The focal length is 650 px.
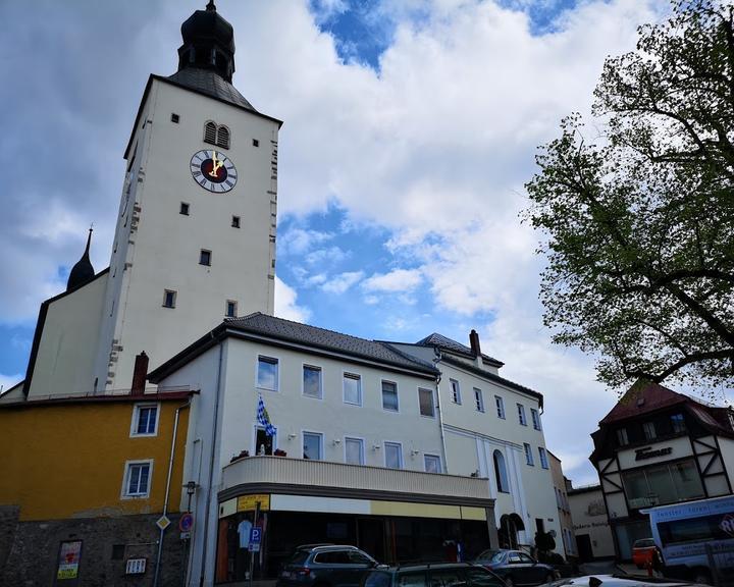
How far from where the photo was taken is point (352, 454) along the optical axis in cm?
2988

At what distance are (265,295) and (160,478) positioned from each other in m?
19.4

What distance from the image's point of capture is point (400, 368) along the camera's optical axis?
3400 centimetres

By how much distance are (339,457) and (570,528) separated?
25972mm

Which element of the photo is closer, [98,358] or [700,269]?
[700,269]

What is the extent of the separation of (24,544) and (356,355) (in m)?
15.9

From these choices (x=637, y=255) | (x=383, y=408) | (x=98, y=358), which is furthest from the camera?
(x=98, y=358)

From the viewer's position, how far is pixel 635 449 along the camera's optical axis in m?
44.3

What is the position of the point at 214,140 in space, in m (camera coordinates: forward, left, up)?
(47.72, 11.21, 11.29)

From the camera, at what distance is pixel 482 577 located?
12188mm

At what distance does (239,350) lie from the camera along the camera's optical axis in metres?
28.1

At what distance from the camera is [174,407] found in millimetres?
28188

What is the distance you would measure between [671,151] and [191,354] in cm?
2180

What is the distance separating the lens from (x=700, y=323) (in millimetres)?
20578

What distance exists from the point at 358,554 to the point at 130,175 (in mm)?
36622

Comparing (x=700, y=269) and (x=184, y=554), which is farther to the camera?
(x=184, y=554)

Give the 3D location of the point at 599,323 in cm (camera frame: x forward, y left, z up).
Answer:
(2034, -731, -94)

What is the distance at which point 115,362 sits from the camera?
36.5m

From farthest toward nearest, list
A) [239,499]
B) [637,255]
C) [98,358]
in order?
[98,358]
[239,499]
[637,255]

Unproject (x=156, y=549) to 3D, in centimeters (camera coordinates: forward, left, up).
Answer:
(2500, 812, -988)

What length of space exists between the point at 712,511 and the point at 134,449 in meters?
22.0

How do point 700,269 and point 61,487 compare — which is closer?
point 700,269

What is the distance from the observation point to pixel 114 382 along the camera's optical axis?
3588cm
